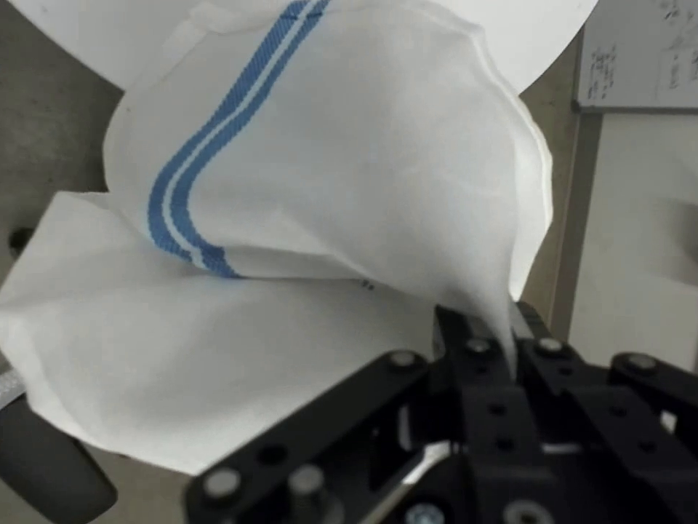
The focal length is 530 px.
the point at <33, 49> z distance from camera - 118.5 centimeters.
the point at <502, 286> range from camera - 13.9 centimeters.
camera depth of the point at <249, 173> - 17.2 centimeters.
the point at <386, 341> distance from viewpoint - 18.2 centimeters.
